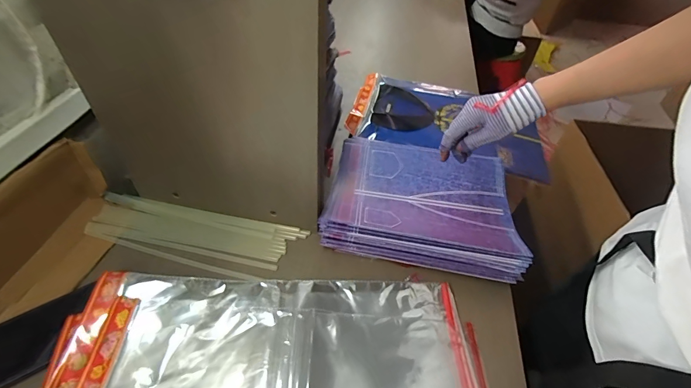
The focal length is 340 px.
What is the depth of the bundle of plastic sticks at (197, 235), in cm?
51.1
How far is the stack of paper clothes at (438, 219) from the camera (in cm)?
55.0
